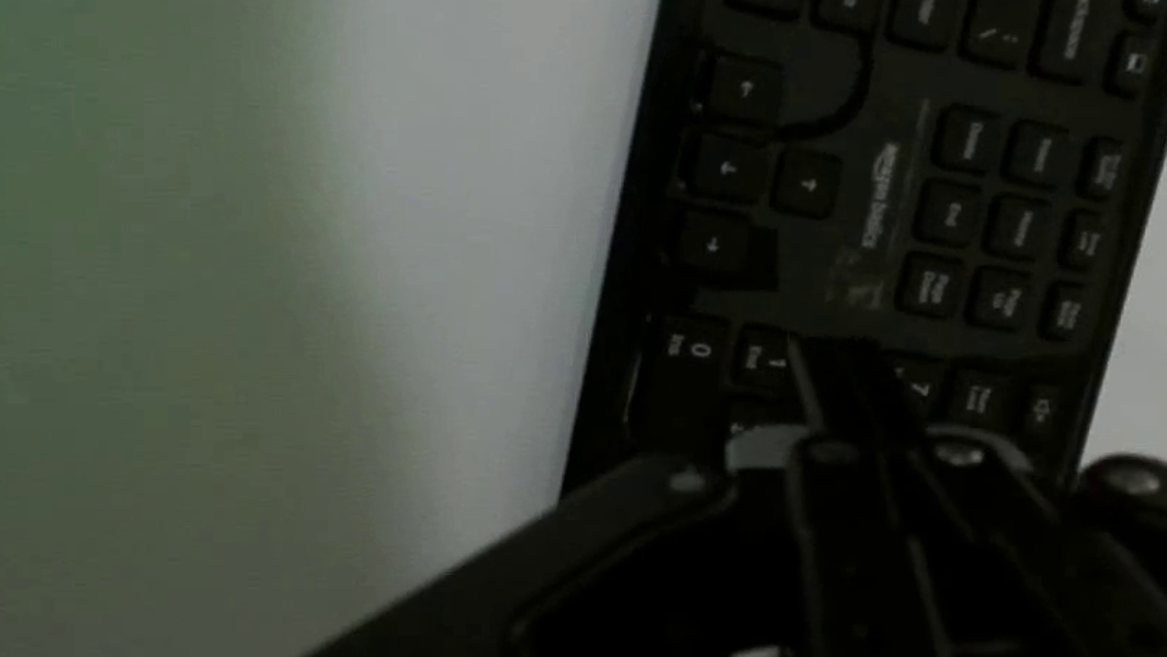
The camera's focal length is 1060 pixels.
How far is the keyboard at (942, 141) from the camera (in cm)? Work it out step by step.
Physical size: about 13.6 cm
Edges: (646, 79), (1155, 186)
Size in pixels = sqrt((1155 - 646)^2 + (186 - 79)^2) = 520 px
Distance = focal length * physical size / size in pixels = 1060 * 13.6 / 520 = 27.7 cm
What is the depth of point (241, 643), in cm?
27.8
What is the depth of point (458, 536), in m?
0.282
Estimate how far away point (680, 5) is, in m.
0.255
